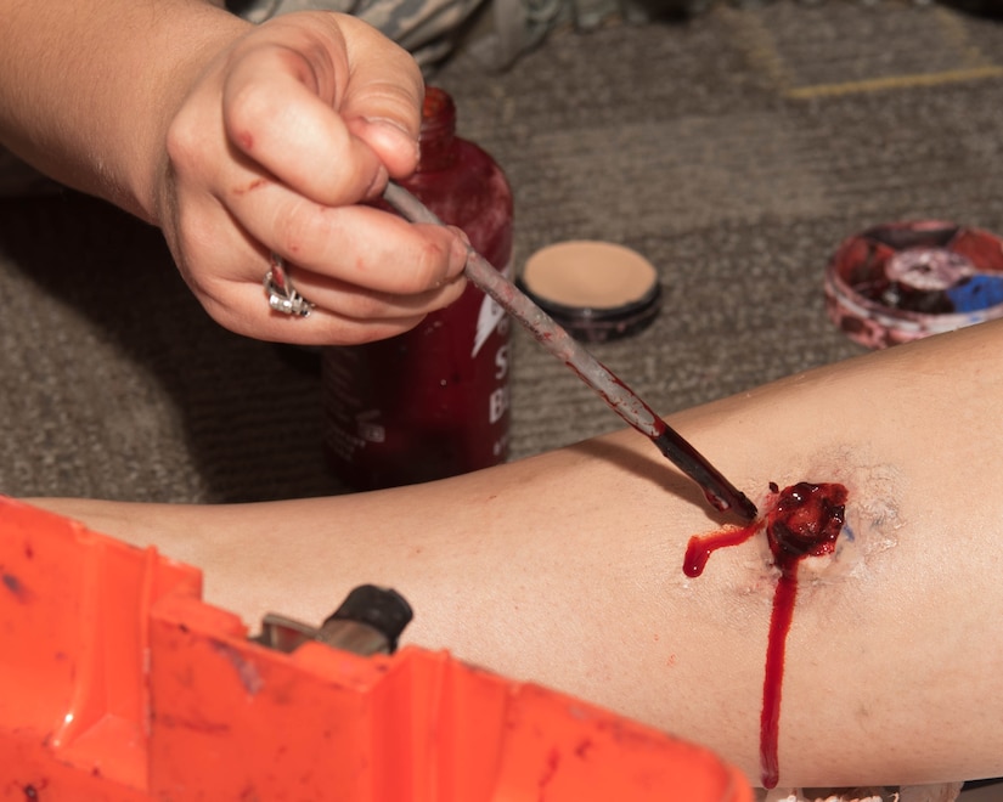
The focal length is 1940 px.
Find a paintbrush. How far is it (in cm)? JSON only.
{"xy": [587, 368], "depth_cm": 52.9}
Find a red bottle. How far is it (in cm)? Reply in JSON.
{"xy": [443, 354], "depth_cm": 71.4}
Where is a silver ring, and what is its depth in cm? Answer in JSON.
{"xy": [285, 291], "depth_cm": 52.7}
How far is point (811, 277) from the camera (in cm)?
91.1
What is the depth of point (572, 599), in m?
0.582
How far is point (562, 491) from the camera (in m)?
0.603
